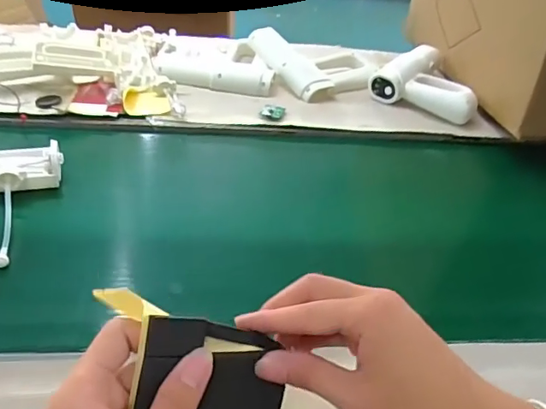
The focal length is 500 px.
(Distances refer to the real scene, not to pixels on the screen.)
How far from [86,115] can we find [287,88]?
0.345 m

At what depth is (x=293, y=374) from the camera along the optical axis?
0.946ft

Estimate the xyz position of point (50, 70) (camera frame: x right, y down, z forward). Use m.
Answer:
(-0.345, -0.208, 0.781)

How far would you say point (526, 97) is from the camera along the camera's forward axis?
749 millimetres

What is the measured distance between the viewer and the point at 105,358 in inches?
10.17

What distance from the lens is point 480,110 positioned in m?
0.849

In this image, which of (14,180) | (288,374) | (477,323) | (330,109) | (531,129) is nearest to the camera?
(288,374)

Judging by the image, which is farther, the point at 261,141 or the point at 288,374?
the point at 261,141

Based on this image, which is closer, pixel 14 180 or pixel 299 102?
pixel 14 180

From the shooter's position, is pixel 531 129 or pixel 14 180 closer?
pixel 14 180

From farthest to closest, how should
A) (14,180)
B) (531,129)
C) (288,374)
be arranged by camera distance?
(531,129) → (14,180) → (288,374)

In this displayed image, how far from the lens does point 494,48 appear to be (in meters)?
0.821

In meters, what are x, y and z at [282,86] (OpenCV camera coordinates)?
(0.018, -0.211, 0.903)

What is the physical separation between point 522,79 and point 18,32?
2.787 feet

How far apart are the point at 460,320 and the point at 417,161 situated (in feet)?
1.213

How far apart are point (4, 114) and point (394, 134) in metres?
0.596

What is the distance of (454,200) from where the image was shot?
37.94 inches

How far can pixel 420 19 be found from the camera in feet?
3.586

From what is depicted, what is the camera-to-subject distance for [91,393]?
244mm

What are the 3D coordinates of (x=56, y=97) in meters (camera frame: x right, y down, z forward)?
(-0.337, -0.166, 0.783)

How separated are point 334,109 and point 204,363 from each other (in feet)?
2.157

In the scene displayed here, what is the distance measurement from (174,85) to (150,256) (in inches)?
11.09

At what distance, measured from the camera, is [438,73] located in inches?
39.65
